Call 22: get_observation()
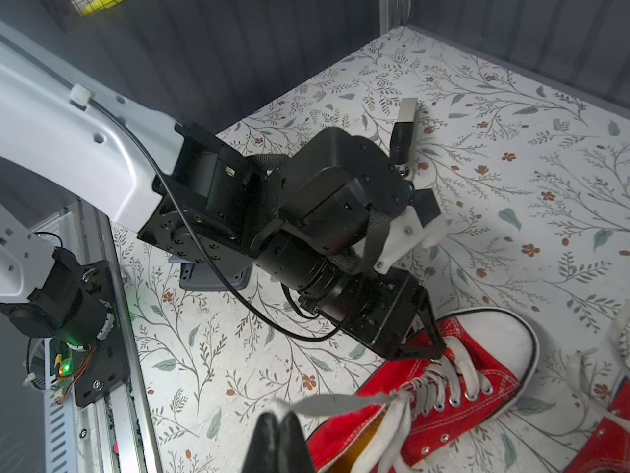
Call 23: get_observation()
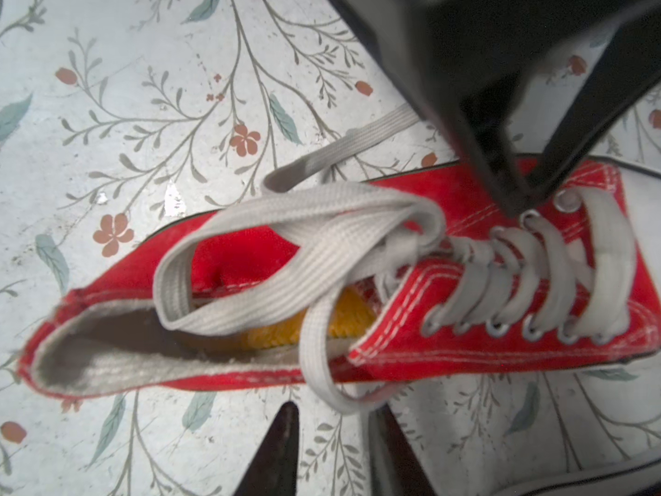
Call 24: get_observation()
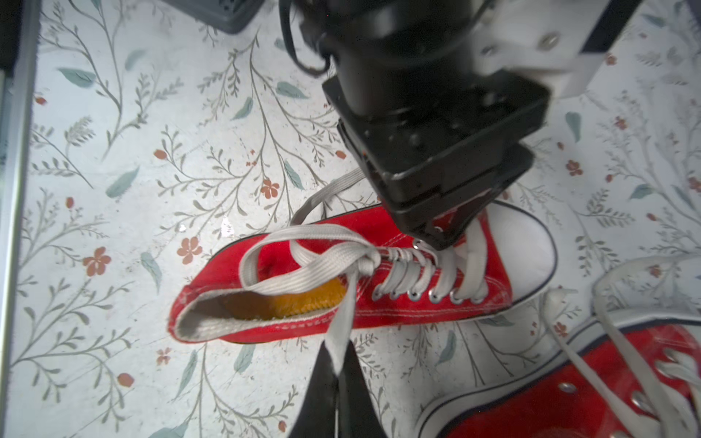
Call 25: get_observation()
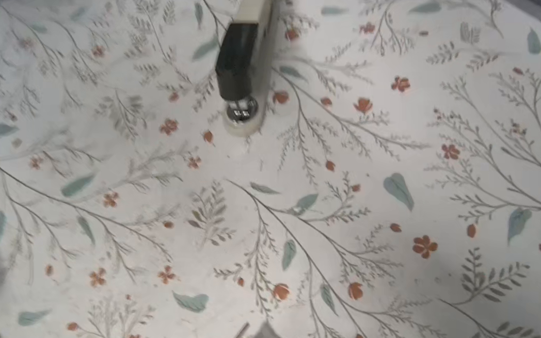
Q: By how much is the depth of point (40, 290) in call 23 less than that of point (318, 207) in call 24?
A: 60 millimetres
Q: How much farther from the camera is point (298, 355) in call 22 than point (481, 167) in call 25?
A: 104 millimetres
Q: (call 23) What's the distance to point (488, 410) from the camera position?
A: 148 millimetres
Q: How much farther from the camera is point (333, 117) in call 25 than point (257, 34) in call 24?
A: 76 millimetres
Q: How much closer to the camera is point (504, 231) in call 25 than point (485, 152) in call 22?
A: 252 millimetres
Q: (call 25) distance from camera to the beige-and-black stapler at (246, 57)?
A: 274 millimetres
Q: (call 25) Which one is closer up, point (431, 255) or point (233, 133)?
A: point (431, 255)
